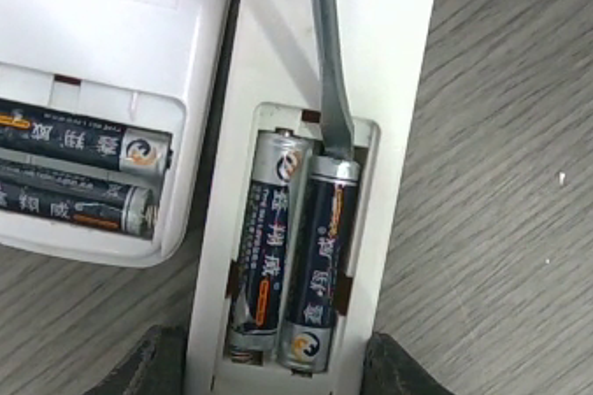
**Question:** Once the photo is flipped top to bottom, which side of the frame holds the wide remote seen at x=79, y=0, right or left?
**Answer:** left

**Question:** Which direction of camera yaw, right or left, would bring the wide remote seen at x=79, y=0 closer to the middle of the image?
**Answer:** left

